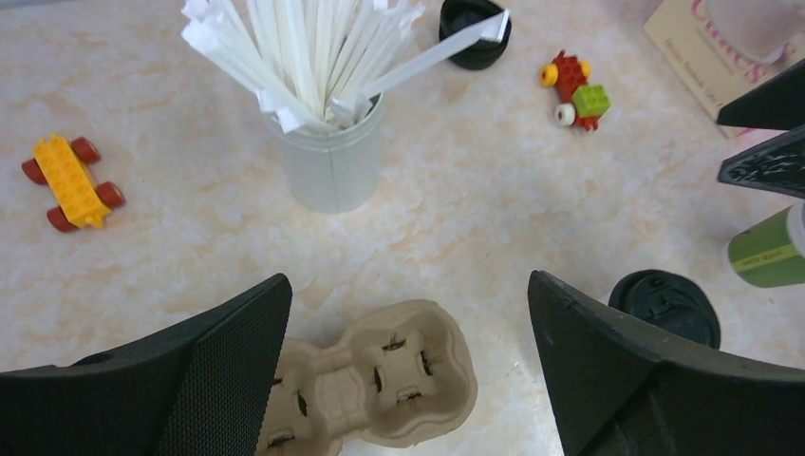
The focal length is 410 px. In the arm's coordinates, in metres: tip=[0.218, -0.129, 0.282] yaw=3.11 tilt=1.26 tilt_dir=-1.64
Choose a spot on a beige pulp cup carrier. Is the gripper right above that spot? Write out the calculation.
Beige pulp cup carrier: pixel (394, 374)
Spot straight below the gripper: (384, 348)
Offset right in the picture ≈ 0.010 m
Offset up in the picture ≈ -0.022 m
Picture right, in the arm's axes = (cos(yaw), sin(yaw)) = (cos(3.11), sin(3.11)) = (-1.000, 0.032)
Picture up, in the arm's axes = (-sin(yaw), cos(yaw)) = (-0.032, -1.000)
Move = offset right · picture right + offset up · picture up = 0.010 · (-1.000, 0.032) + (-0.022) · (-0.032, -1.000) = (-0.009, 0.022) m
Goal = tip + move = (0.218, -0.129) + (-0.009, 0.022) = (0.209, -0.107) m
Length of the move = √((-0.009)² + 0.022²) = 0.024 m
Lined up (within 0.02 m)? 0.024 ≥ 0.02, so no
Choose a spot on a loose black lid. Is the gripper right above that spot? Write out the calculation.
Loose black lid: pixel (477, 57)
Spot straight below the gripper: (384, 348)
Offset right in the picture ≈ 0.112 m
Offset up in the picture ≈ 0.358 m
Picture right, in the arm's axes = (cos(yaw), sin(yaw)) = (cos(3.11), sin(3.11)) = (-1.000, 0.032)
Picture up, in the arm's axes = (-sin(yaw), cos(yaw)) = (-0.032, -1.000)
Move = offset right · picture right + offset up · picture up = 0.112 · (-1.000, 0.032) + 0.358 · (-0.032, -1.000) = (-0.123, -0.354) m
Goal = tip + move = (0.218, -0.129) + (-0.123, -0.354) = (0.095, -0.483) m
Length of the move = √((-0.123)² + (-0.354)²) = 0.375 m
Lined up (within 0.02 m)? 0.375 ≥ 0.02, so no
